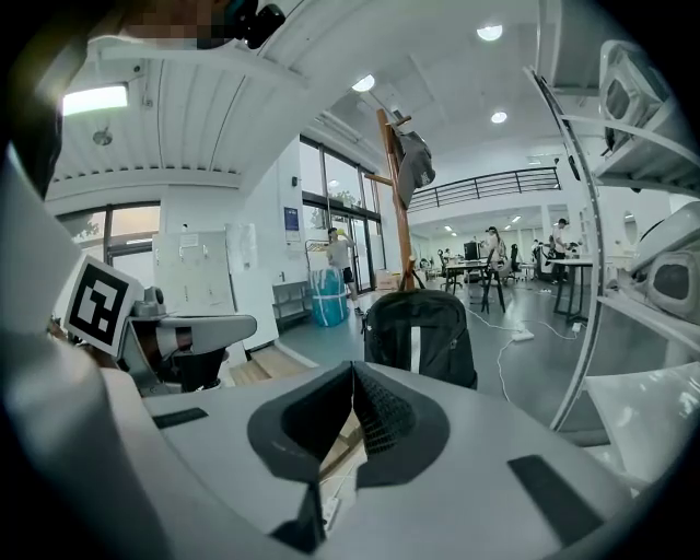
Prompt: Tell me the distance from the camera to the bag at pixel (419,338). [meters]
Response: 0.42 m

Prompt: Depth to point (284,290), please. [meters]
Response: 2.72 m

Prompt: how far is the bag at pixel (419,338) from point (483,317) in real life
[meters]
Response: 2.27 m

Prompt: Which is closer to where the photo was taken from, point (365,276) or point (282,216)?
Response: point (282,216)

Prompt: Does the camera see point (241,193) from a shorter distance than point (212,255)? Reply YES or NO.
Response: NO

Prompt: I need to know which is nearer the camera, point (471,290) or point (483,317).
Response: point (483,317)

